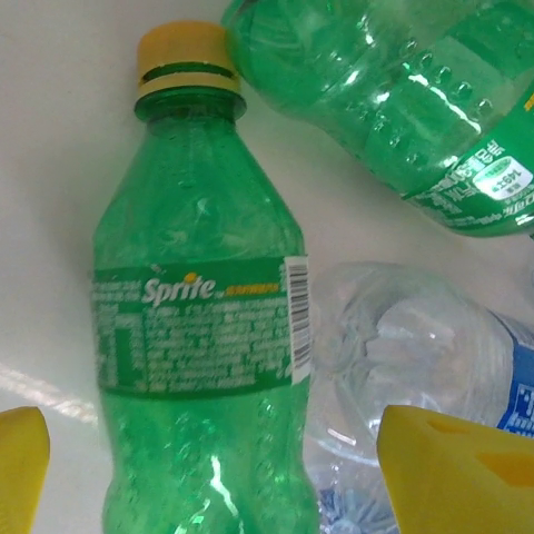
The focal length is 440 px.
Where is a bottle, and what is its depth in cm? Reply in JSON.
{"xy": [200, 297], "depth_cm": 9.7}
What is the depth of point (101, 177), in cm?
14.1
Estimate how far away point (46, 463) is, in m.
0.096
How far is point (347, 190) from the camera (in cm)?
16.5
